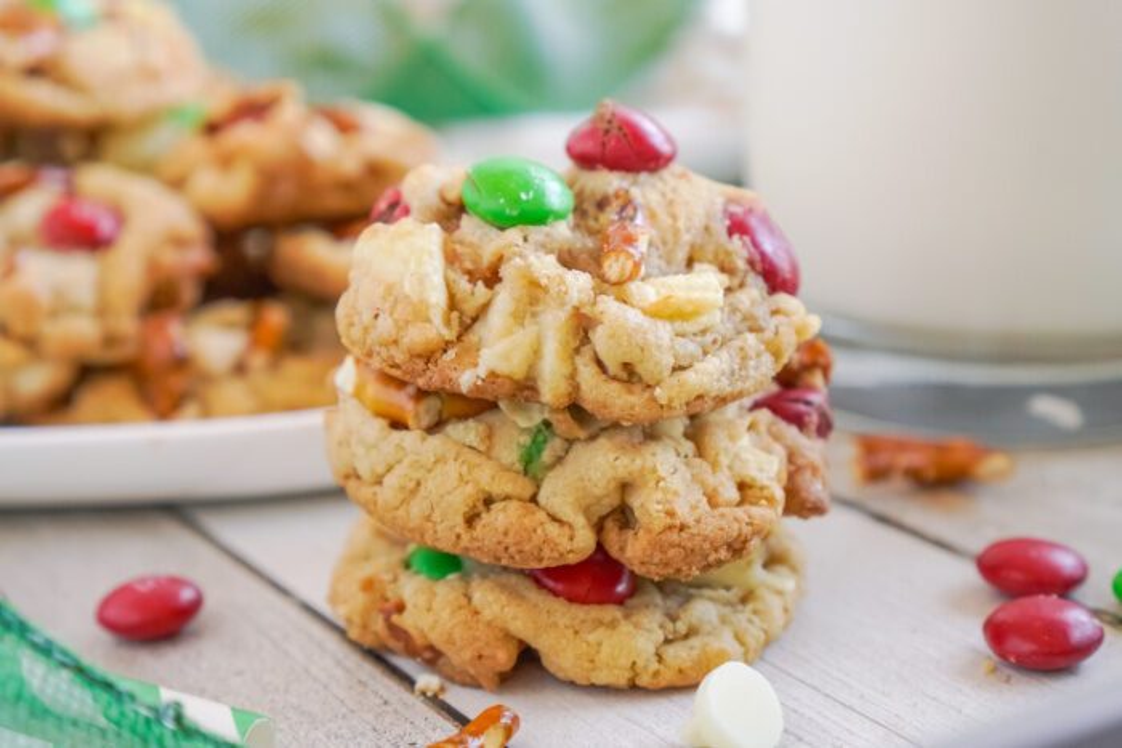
Check whether the distance from the camera to the green m&m candy at (516,193) is below 400mm. Reply YES or NO.
Answer: YES
Range to the bottom cookie at (561,628)?
Answer: 299mm
distance camera the cookie at (563,481)
Answer: 292mm
Can you tell if the red m&m candy at (1042,633) is more than 630mm away from the camera? Reply YES or NO.
Answer: NO
